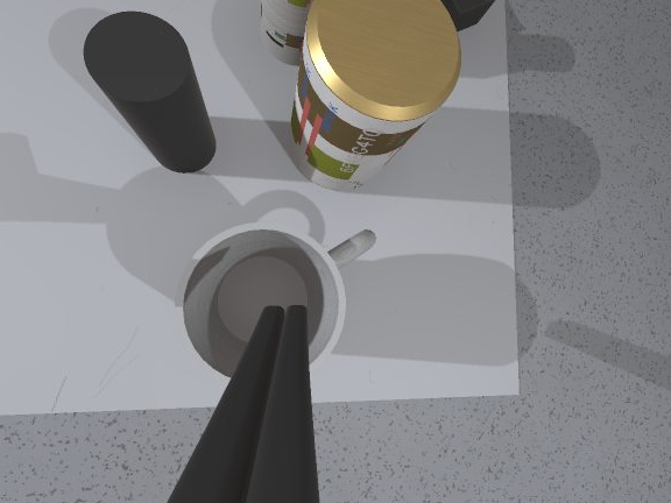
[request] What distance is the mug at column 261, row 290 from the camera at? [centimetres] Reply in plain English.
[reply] The mug at column 261, row 290 is at a depth of 23 centimetres.
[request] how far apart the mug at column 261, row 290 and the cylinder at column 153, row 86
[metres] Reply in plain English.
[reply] From the mug at column 261, row 290 to the cylinder at column 153, row 86 it is 0.13 metres.
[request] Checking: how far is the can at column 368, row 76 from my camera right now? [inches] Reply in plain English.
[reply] The can at column 368, row 76 appears at a camera distance of 6 inches.
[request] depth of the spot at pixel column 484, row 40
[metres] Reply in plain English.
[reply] Along the camera's viewing axis, the spot at pixel column 484, row 40 is 0.30 metres out.
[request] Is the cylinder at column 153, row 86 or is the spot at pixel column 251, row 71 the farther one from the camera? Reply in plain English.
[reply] Of the cylinder at column 153, row 86 and the spot at pixel column 251, row 71, the more distant from the viewpoint is the spot at pixel column 251, row 71.
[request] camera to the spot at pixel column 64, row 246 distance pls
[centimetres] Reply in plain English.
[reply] The distance between the lens and the spot at pixel column 64, row 246 is 21 centimetres.
